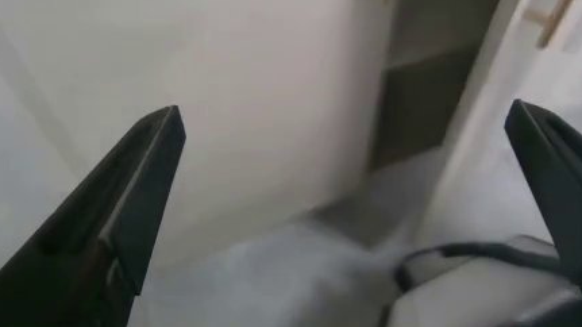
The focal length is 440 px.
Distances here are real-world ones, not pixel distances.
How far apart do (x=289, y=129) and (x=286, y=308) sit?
37.8 centimetres

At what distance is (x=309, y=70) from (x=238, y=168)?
20.7cm

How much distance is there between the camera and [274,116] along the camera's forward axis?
0.652 meters

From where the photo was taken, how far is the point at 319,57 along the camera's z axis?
1.942 ft

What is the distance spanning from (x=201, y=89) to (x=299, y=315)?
50.5cm

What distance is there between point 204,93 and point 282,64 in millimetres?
108

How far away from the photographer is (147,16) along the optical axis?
17.84 inches

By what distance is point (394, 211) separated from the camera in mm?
975

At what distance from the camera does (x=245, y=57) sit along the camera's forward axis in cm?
54.4

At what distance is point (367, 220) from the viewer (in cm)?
96.1

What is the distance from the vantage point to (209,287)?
88.5cm

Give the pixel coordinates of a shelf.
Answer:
(432, 61)

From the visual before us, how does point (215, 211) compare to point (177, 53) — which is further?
point (215, 211)

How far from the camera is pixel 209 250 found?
36.24 inches

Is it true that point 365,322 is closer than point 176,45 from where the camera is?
No

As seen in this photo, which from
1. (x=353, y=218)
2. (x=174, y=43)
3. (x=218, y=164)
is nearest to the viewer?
(x=174, y=43)

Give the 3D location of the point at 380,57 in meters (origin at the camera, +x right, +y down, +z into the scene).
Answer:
(0.133, -0.157, 0.640)

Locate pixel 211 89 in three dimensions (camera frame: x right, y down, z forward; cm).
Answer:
(-10.1, -9.5, 56.5)
